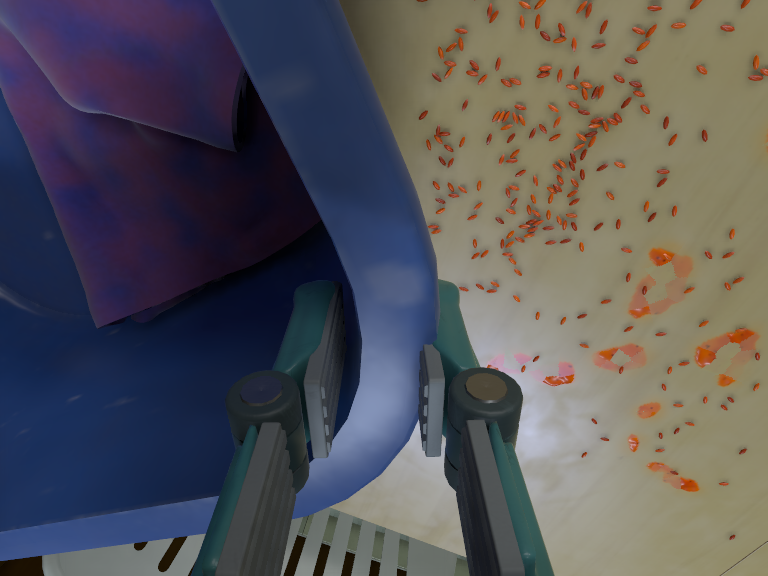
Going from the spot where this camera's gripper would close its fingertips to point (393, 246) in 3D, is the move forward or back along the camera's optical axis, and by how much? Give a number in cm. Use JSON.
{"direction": "back", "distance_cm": 3.1}

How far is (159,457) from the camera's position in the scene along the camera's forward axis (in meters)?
0.187

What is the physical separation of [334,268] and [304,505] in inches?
4.10

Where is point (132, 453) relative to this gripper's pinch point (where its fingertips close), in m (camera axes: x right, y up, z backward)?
(-0.098, -0.050, -0.061)

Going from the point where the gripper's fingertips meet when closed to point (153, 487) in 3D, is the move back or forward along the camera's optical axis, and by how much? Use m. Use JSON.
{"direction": "forward", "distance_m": 0.039}

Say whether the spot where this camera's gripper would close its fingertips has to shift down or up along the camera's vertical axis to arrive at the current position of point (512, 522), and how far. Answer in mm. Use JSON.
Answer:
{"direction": "down", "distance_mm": 20}

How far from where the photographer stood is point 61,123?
250mm

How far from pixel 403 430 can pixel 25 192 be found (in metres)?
0.283

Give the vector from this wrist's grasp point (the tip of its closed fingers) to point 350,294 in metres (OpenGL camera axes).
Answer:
(-0.010, 0.013, -0.045)

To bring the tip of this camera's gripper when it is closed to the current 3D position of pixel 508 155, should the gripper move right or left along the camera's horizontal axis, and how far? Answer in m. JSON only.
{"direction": "right", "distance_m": 0.062}

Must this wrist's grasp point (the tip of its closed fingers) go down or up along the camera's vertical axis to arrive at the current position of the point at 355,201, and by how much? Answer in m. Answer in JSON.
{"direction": "up", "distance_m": 0.033}

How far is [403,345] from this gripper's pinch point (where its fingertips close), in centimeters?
2.0

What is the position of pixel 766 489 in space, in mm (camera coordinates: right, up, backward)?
(242, -128, -313)

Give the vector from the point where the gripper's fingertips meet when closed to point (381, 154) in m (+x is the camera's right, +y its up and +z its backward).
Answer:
(0.001, 0.041, 0.040)

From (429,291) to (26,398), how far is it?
28.1cm

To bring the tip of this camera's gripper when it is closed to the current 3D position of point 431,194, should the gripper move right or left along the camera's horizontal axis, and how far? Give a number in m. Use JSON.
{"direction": "right", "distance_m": 0.026}

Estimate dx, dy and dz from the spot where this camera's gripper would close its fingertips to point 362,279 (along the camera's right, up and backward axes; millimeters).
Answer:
(-3, 17, 26)

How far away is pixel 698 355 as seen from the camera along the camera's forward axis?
272 millimetres

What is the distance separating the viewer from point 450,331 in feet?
0.390

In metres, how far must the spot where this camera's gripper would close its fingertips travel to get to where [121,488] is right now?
0.121
